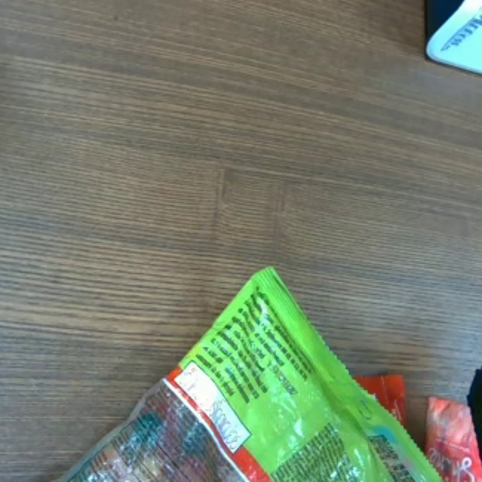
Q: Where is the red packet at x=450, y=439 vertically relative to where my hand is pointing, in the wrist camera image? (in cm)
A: Down 15.0 cm.
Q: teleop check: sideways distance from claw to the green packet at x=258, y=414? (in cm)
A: Right 1.1 cm.
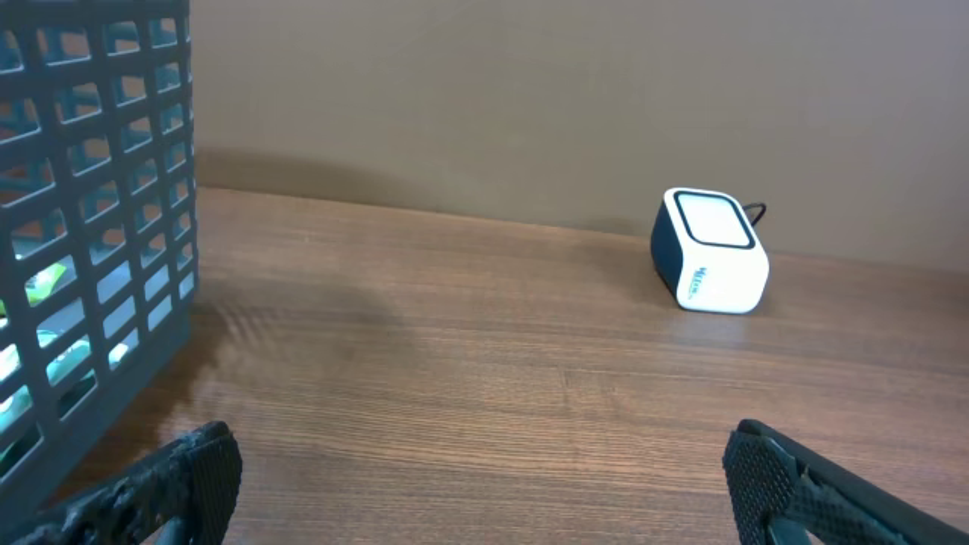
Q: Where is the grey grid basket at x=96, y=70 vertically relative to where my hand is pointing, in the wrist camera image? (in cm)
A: Up 5.9 cm.
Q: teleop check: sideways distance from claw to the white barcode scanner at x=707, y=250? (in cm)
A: Right 21.4 cm.
